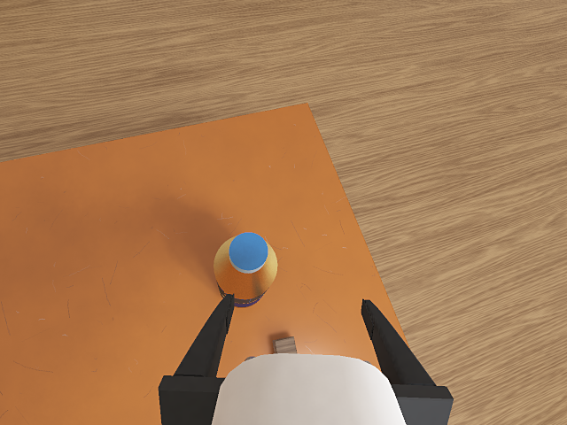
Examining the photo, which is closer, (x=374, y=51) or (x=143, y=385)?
(x=143, y=385)

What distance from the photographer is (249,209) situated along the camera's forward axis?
0.46 metres

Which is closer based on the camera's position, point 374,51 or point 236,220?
point 236,220

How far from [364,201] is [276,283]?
809mm

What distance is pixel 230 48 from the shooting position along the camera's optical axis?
4.349 ft

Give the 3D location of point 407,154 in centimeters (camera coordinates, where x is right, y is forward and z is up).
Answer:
(46.6, 127.1, 21.9)

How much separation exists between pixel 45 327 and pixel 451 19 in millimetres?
1887

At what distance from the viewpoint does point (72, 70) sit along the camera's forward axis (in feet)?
3.91

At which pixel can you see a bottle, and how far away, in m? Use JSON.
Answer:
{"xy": [246, 261], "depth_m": 0.256}

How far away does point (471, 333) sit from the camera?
107.0 cm

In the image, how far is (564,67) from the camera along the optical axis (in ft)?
5.13

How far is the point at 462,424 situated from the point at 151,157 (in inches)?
43.54

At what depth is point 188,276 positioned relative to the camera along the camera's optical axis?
1.384 feet

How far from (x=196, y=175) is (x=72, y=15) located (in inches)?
49.50

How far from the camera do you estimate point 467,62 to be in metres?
1.49

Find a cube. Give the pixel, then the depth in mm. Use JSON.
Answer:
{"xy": [284, 345], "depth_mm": 388}

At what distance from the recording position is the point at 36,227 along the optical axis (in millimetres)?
416

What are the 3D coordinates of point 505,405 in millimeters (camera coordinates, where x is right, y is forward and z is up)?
(665, 1009, -580)

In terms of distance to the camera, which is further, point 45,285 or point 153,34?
point 153,34
